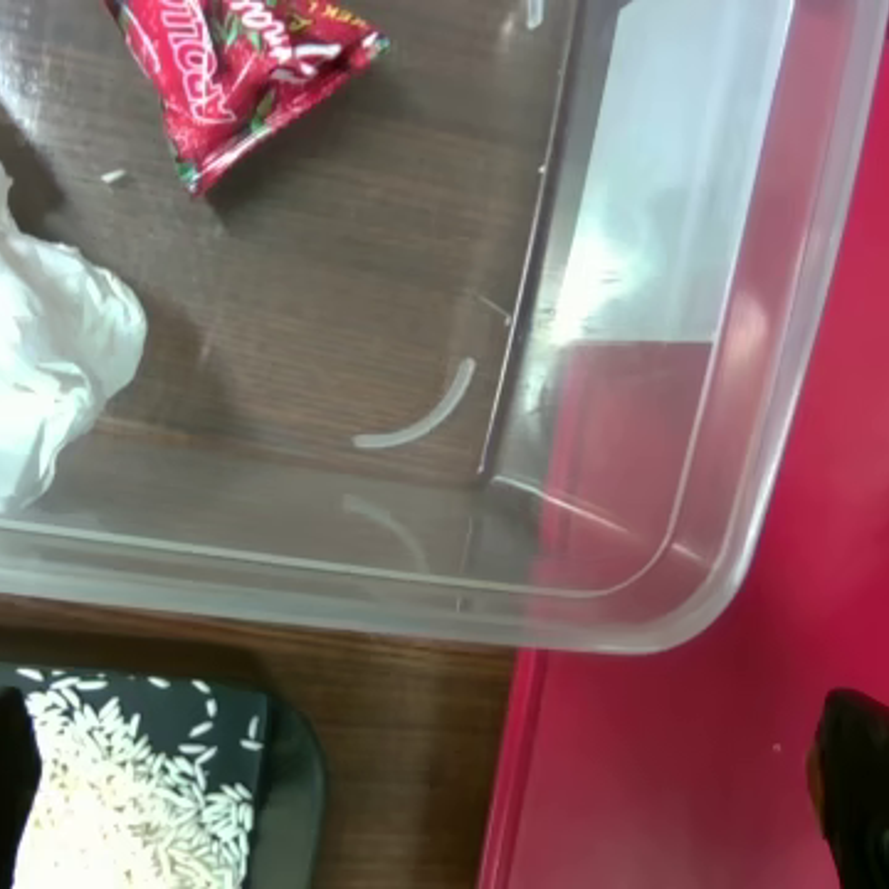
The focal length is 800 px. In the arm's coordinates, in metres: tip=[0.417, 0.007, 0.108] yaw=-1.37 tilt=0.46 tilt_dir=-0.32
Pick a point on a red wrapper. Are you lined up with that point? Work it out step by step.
Red wrapper: at (245, 60)
Where the gripper would land: (320, 546)
Error right in the picture ~ -0.019 m
Error up in the picture ~ 0.111 m
Picture right, in the arm's axes = (cos(yaw), sin(yaw)) = (cos(-1.37), sin(-1.37)) = (0.199, -0.980)
Picture up, in the arm's axes = (-sin(yaw), cos(yaw)) = (0.980, 0.199)
Move = error right * picture right + error up * picture up = -0.019 * (0.199, -0.980) + 0.111 * (0.980, 0.199) = (0.105, 0.041) m
Target = tip + move = (0.417, 0.007) + (0.105, 0.041) = (0.522, 0.048) m
Distance to move = sqrt(0.105**2 + 0.041**2) = 0.113 m
Lined up (within 0.02 m)? 0.113 >= 0.02, so no
